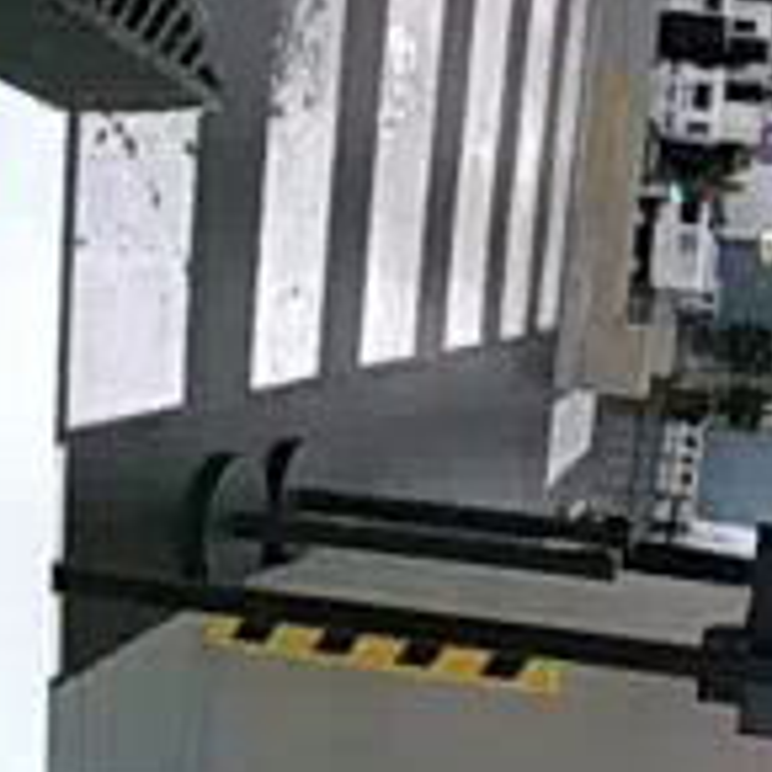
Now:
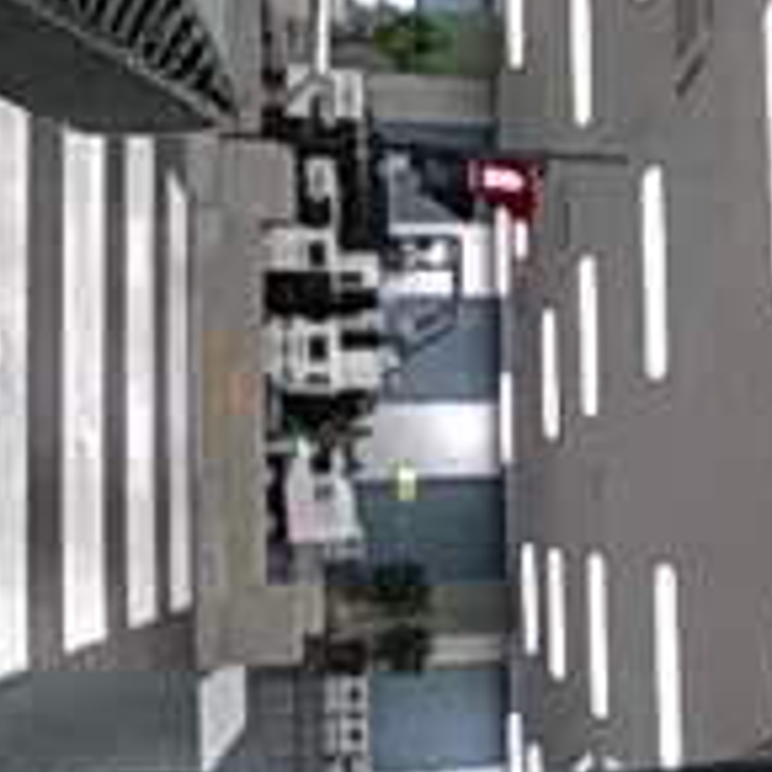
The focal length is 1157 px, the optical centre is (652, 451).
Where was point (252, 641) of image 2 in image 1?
[605, 372]
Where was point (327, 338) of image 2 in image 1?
[712, 87]
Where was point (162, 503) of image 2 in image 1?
[541, 227]
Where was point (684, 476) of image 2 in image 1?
out of view
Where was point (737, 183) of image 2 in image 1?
out of view
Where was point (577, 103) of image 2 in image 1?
out of view
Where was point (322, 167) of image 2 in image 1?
out of view
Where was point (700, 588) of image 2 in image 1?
out of view
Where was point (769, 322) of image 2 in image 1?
out of view
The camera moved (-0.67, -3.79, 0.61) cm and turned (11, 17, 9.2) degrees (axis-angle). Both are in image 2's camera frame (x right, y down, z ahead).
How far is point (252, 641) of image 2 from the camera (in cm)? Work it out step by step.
In image 1: (605, 372)
Lens distortion: small
Without the rotation = (605, 372) rotated by (-11, -17, -9.2) degrees = (251, 636)
Disparity in y = 636 - 641 = -5 px, too small to triangulate
Depth ≈ 626.8 cm
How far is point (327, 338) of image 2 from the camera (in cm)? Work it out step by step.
In image 1: (712, 87)
Lens distortion: small
Without the rotation = (712, 87) rotated by (-11, -17, -9.2) degrees = (326, 335)
Disparity in y = 335 - 338 = -3 px, too small to triangulate
Depth ≈ 874.2 cm
